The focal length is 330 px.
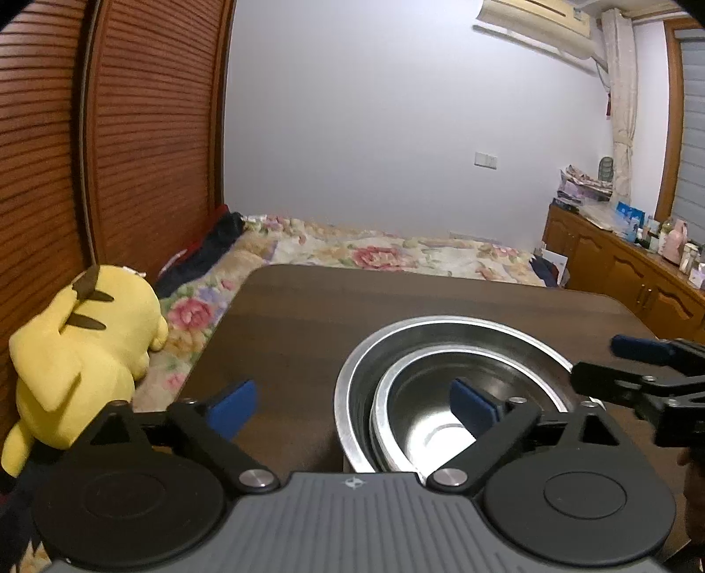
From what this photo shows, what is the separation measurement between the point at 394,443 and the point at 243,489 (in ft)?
0.378

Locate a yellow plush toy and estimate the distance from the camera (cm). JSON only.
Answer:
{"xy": [84, 353], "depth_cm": 40.8}

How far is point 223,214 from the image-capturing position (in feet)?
4.007

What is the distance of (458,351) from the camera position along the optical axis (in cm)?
22.1

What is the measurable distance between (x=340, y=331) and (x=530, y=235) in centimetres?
239.3

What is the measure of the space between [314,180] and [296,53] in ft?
3.062

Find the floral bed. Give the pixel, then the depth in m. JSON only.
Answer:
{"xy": [388, 254], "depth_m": 1.325}

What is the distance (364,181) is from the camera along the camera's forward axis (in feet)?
6.922

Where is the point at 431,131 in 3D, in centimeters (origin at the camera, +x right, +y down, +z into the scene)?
(50.3, -115.7, 192.1)

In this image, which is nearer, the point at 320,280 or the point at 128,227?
the point at 320,280

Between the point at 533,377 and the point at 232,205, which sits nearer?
the point at 533,377

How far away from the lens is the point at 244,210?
7.260 ft

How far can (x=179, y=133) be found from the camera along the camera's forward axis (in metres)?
0.853

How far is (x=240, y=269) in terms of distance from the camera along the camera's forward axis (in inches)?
39.48

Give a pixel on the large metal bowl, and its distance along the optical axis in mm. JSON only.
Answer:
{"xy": [445, 329], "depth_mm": 233}

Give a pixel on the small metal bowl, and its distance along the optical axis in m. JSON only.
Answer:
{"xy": [434, 410], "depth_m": 0.213}

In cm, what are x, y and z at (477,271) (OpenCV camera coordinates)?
(50.1, -13.6, 127.5)

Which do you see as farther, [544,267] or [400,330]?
[544,267]

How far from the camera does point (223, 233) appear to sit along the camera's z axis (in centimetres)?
116.5

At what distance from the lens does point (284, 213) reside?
2226 millimetres

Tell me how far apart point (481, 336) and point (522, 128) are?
2327 millimetres
